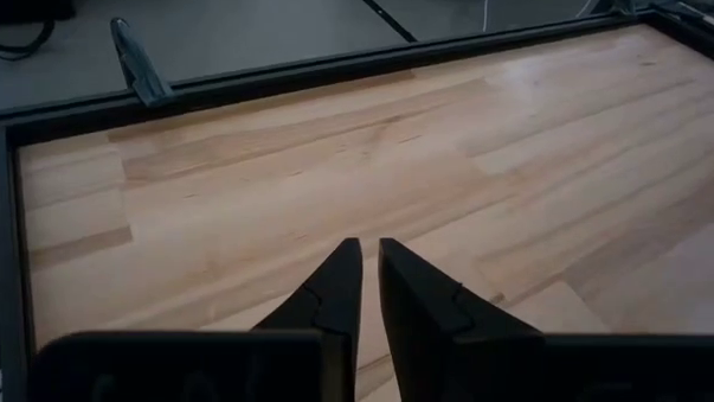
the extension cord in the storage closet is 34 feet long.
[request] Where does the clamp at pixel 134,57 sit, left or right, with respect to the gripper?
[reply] Left.
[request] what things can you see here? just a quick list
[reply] wooden tabletop, dark frame, black gripper fingers, clamp-like things on the frame, grey floor, dark cable
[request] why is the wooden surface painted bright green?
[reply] it isn't green, it's a light natural wood color.
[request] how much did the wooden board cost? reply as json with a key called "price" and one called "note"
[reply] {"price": null, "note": "can't tell the price from a photo"}
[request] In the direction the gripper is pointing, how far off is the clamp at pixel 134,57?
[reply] 228 millimeters.
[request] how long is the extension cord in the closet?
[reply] the extension cord in the closet is 34 feet long.
